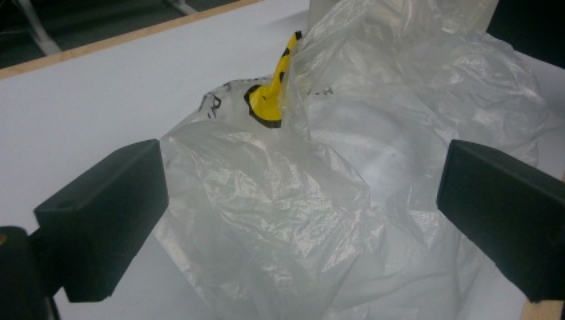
Operator: How far is the surface at (559, 154) from me, looking through this camera? Report lengths in inches.
Robot: 14.2 inches
Operator: The surface at (253, 222) vs the surface at (201, 35): is the first one nearer the camera? Write 1 for yes and 0 for no.
Robot: 1
Operator: Which is closer to the camera if you compare the surface at (88, 183) and the surface at (369, 160)?
Robot: The surface at (88, 183)
Operator: Tell me how far into the scene the surface at (133, 75) sits, measured from the camera. Report lengths in inches.
Robot: 13.4 inches
Operator: what depth is the surface at (188, 63) at
Report lengths in inches.
Robot: 14.6 inches
Operator: Say how far the surface at (133, 75) is from the surface at (559, 154). Report lengths in inches.
Robot: 21.0 inches
